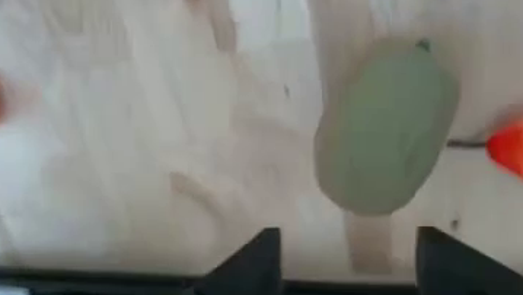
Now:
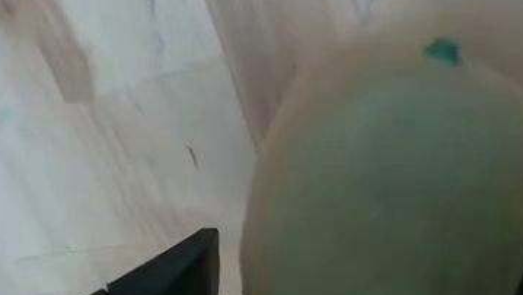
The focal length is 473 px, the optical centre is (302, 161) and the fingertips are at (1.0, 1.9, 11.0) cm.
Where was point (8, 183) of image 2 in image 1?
[169, 97]
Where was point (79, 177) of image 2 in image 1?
[215, 97]
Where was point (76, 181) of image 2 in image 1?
[213, 100]
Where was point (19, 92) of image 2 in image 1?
[191, 45]
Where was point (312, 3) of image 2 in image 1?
[364, 16]
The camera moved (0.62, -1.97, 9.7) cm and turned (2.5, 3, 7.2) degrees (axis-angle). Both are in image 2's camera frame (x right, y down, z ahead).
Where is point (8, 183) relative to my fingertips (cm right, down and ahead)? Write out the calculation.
In image 1: (169, 97)
Lens distortion: small
With the camera's turn undone = (169, 97) rotated by (-2.5, -3, -7.2) degrees = (137, 136)
Disparity in x = 137 - 8 = 129 px
Pixels from centre = 137 - 302 = -165 px
Depth = (focal length × move right - pixels from centre × move ahead) / disparity = (473 × 0.62 - (-165) × 9.7) / 129 = (293.26 - (-1600.5)) / 129 = 1893.76 / 129 = 14.7 cm
Right of the camera ≈ -9.3 cm
Down from the camera ≈ 0.7 cm
Offset = (right, down, depth) - fingertips = (-9.3, 0.7, 14.7) - (1.0, 1.9, 11.0) = (-10.3, -1.2, 3.7) cm
Between the fingers? no
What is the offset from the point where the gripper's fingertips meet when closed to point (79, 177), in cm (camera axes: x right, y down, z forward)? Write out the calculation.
In image 1: (215, 97)
Lens distortion: small
With the camera's turn undone = (215, 97) rotated by (-2.5, -3, -7.2) degrees = (184, 130)
Disparity in x = 184 - 79 = 105 px
Pixels from centre = 184 - 302 = -118 px
Depth = (focal length × move right - pixels from centre × move ahead) / disparity = (473 × 0.62 - (-118) × 9.7) / 105 = (293.26 - (-1144.6)) / 105 = 1437.86 / 105 = 13.7 cm
Right of the camera = (x - centre x) × depth / focal length = (79 - 302) × 13.7 / 473 = -6.5 cm
Down from the camera = (y - centre y) × depth / focal length = (177 - 161) × 13.7 / 473 = 0.5 cm
Offset = (right, down, depth) - fingertips = (-6.5, 0.5, 13.7) - (1.0, 1.9, 11.0) = (-7.5, -1.4, 2.7) cm
Between the fingers? no
